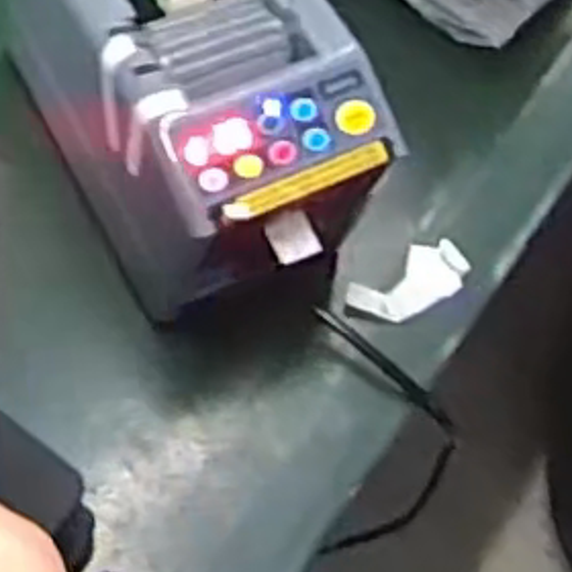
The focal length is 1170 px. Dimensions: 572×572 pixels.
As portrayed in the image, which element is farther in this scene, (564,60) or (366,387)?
(564,60)

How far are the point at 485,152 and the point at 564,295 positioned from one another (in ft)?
2.144

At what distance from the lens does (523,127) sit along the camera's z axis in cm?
68.8

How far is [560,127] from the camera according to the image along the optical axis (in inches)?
27.00

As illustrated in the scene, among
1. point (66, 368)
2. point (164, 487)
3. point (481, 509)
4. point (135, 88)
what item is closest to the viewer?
point (135, 88)

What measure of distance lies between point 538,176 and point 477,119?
0.055m

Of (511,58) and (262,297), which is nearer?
(262,297)

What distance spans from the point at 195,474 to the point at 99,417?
0.061 metres

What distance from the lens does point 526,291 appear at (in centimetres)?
139.3

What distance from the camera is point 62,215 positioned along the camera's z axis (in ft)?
2.151

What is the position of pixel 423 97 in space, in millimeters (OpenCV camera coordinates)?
(81, -112, 696)

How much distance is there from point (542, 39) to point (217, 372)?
303 mm

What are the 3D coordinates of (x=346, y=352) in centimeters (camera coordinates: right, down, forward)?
(3.1, 3.4, 61.0)

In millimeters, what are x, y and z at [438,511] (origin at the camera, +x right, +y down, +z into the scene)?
(193, 287, 1520)

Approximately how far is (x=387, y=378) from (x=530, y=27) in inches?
10.20

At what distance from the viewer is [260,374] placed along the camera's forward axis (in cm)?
59.7

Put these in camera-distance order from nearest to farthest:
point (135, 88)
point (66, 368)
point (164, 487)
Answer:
1. point (135, 88)
2. point (164, 487)
3. point (66, 368)

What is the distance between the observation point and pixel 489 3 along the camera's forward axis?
678 millimetres

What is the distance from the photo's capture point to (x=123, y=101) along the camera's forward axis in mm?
508

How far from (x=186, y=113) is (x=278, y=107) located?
4.2 cm

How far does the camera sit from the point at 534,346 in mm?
1386

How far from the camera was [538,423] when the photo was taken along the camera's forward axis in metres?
1.391

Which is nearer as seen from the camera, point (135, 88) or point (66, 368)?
point (135, 88)
